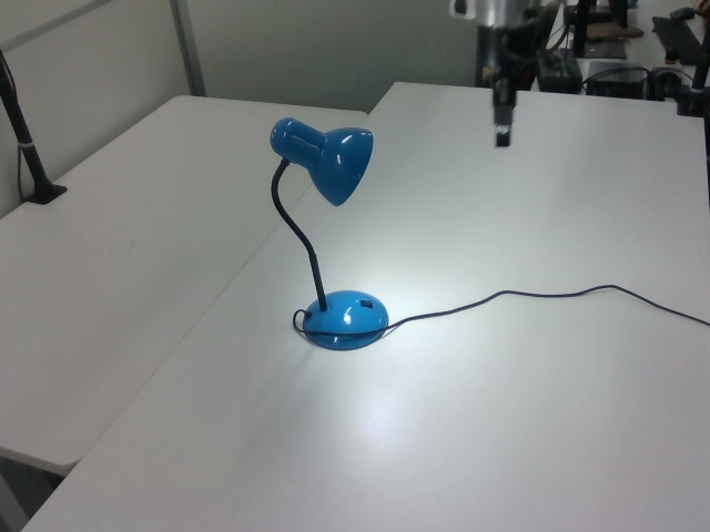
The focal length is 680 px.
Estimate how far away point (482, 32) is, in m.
0.926
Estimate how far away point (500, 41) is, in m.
0.908
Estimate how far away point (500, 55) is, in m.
0.917
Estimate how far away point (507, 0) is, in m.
0.872
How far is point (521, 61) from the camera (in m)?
0.921
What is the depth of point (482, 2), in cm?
89.5
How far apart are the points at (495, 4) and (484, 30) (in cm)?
5.2
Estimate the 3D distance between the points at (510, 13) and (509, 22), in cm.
1.1
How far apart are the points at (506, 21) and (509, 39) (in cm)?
2.7
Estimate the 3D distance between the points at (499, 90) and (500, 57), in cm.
4.5
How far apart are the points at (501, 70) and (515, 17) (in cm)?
7.2
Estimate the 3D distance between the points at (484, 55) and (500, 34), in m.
0.040
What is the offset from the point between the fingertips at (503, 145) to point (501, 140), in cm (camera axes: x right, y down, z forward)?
-0.5, -0.5, -1.7
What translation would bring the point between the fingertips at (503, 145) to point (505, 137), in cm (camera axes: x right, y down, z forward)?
-0.2, -0.8, -2.2
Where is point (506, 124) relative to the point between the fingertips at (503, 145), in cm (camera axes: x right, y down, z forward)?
-0.3, -2.4, -3.6
